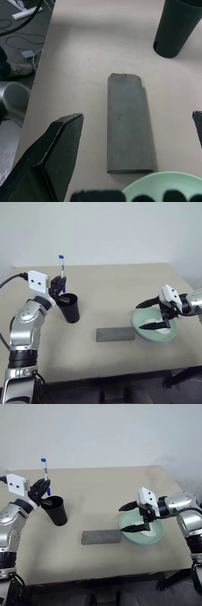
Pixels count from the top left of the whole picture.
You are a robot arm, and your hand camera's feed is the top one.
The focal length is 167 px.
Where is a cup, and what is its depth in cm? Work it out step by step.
Location: (177, 26)
Endpoints: (162, 11), (192, 31)
Size in pixels = √((192 - 162)² + (31 - 11)²) = 36 px
Physical size ≈ 6.4 cm
Depth = focal length · physical size / size in pixels = 167 · 6.4 / 36 = 29.7 cm
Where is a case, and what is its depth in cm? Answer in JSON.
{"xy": [128, 122], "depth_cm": 22.1}
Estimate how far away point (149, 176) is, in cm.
18.2
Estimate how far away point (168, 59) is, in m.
0.32
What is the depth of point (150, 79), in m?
0.28
